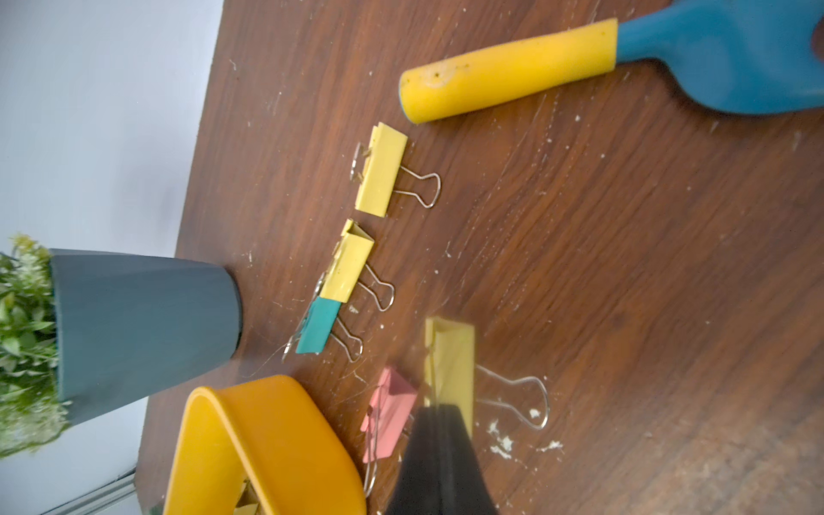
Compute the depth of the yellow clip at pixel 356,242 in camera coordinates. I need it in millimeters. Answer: I'd estimate 197 mm.
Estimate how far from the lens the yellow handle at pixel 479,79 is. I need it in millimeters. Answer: The camera is 136 mm from the yellow handle at pixel 479,79.
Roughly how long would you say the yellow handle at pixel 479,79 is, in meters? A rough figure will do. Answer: My estimate is 0.10 m.
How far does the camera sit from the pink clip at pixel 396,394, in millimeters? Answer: Its depth is about 176 mm.
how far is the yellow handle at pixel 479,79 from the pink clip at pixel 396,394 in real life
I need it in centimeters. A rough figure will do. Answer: Estimated: 17 cm.
